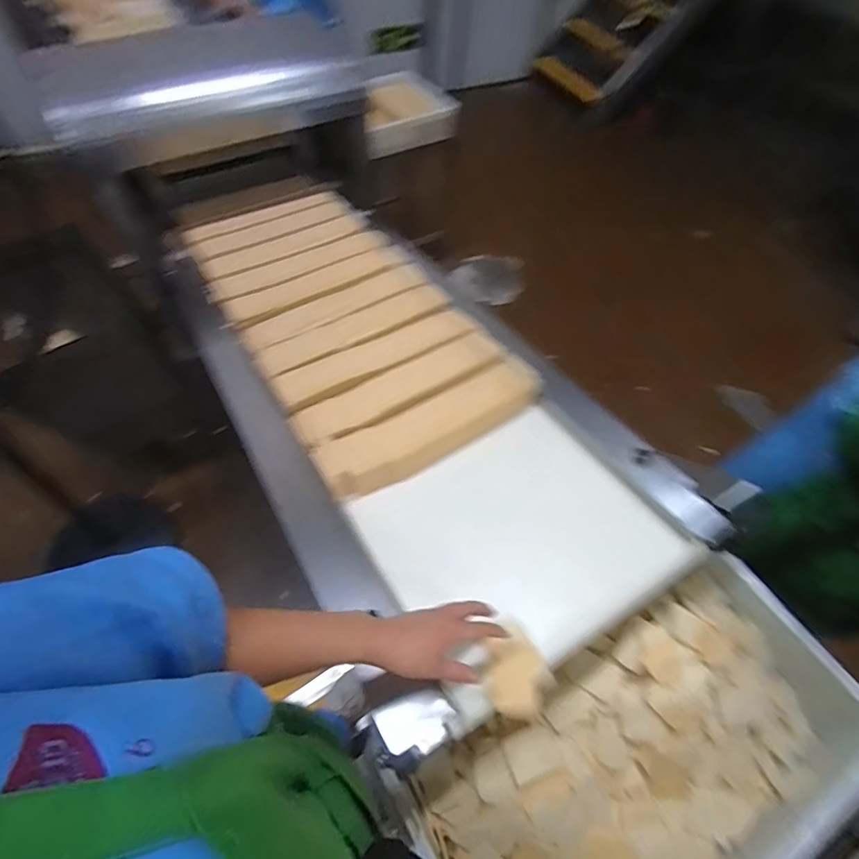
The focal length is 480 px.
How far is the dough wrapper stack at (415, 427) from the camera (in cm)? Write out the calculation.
Opposite edges: (323, 481), (538, 378)
Physical size ~ 39.2 cm
Size in pixels = sqrt((538 - 323)**2 + (481 - 378)**2) = 238 px
Distance from the camera = focal length * physical size / size in pixels = 480 * 39.2 / 238 = 79.1 cm
